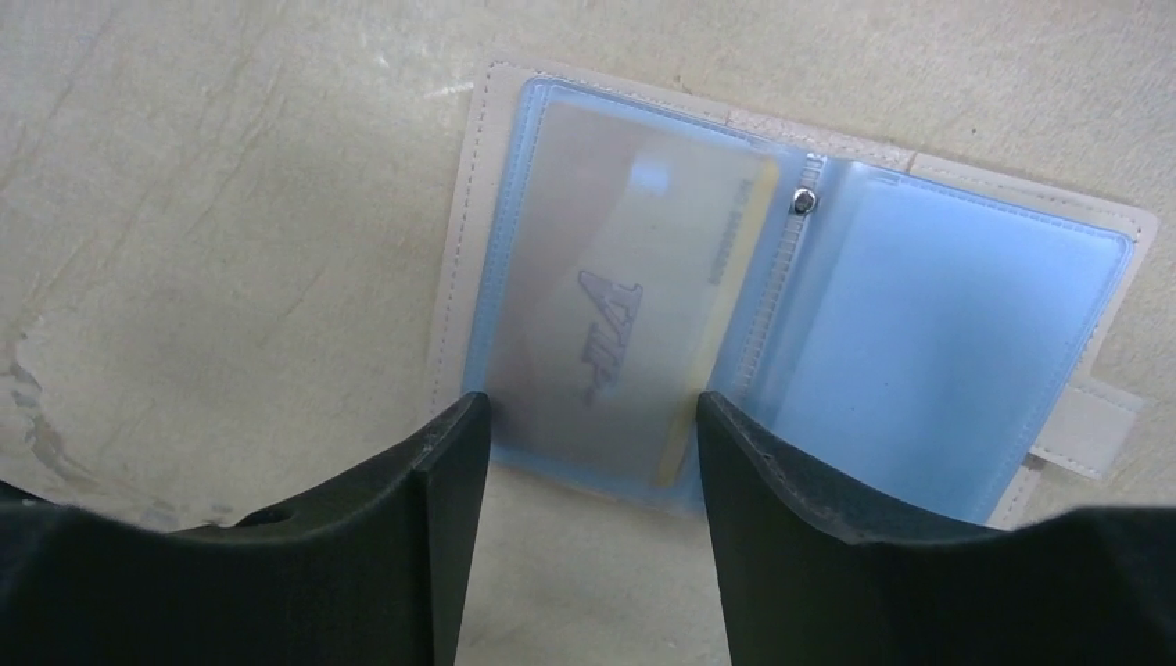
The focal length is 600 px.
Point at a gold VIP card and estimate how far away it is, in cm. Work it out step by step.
Pixel: (646, 194)
Endpoints: (558, 461), (661, 116)
Size in the image = sqrt((661 - 558)^2 + (461 - 116)^2) = 360 px
Actual size: about 9.2 cm
Distance = focal length * actual size / size in the image = 600 * 9.2 / 360 = 15.3 cm
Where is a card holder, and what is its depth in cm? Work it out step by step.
Pixel: (888, 325)
Endpoints: (486, 258), (1047, 414)
Size in the image = sqrt((1047 - 486)^2 + (414 - 258)^2) = 582 px
Actual size: about 14.4 cm
Distance = focal length * actual size / size in the image = 600 * 14.4 / 582 = 14.8 cm
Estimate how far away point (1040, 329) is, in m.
0.14
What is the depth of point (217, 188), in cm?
15.4
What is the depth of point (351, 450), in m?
0.17
